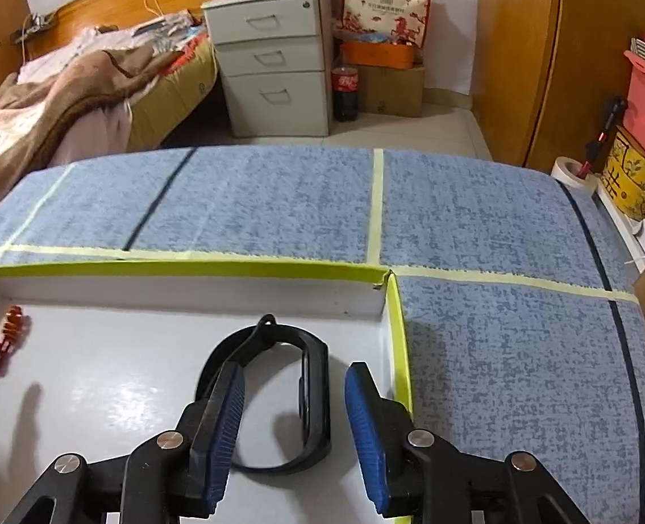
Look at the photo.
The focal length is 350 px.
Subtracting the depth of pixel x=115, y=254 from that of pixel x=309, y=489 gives -90 mm.
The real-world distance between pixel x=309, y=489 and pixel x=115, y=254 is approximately 185 mm.
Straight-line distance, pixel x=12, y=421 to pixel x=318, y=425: 171 mm.
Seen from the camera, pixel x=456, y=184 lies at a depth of 229 mm.
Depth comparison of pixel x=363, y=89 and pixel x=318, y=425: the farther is pixel x=363, y=89.
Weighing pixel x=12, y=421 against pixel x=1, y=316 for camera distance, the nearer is pixel x=12, y=421.
